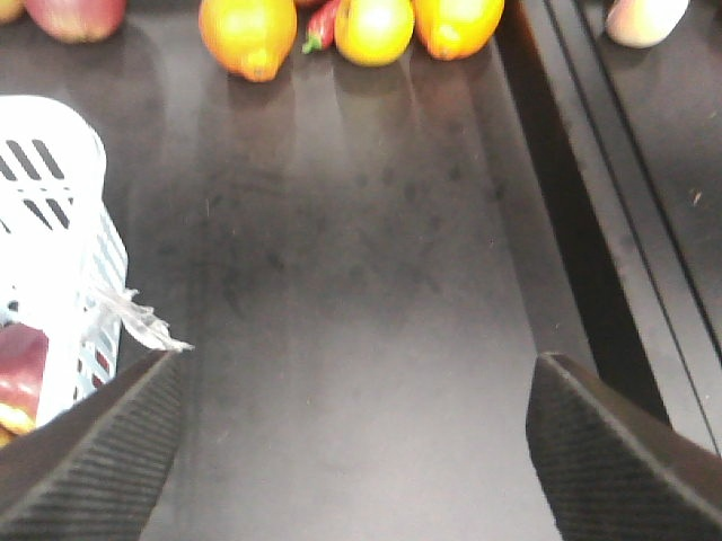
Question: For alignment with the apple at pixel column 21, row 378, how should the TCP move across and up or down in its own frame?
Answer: left: 20.8 centimetres; down: 12.7 centimetres

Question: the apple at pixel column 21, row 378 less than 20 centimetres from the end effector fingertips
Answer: no

